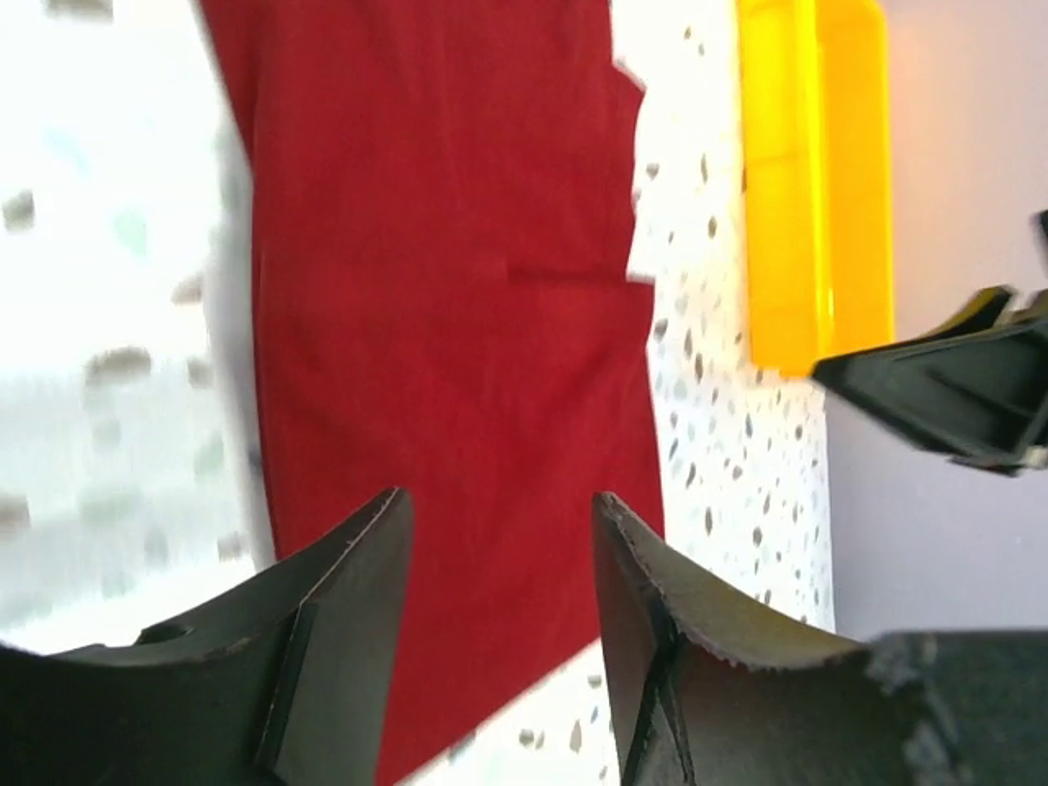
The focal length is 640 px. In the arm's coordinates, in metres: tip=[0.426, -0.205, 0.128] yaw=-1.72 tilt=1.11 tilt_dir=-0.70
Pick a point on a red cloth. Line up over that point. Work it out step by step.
Red cloth: pixel (452, 323)
Spot straight below the gripper: (275, 472)
Gap right in the image ≈ 0.083 m
Gap up in the image ≈ 0.063 m
Image right, in the arm's axes = (cos(yaw), sin(yaw)) = (cos(-1.72), sin(-1.72)) = (-0.149, -0.989)
Image up, in the arm's axes = (-sin(yaw), cos(yaw)) = (0.989, -0.149)
Move = gap right * image right + gap up * image up = 0.083 * (-0.149, -0.989) + 0.063 * (0.989, -0.149) = (0.050, -0.091) m
New position = tip + move = (0.426, -0.205) + (0.050, -0.091) = (0.476, -0.296) m
Length of the move = sqrt(0.050^2 + (-0.091)^2) = 0.104 m
Already lined up (within 0.02 m)? 0.104 >= 0.02, so no
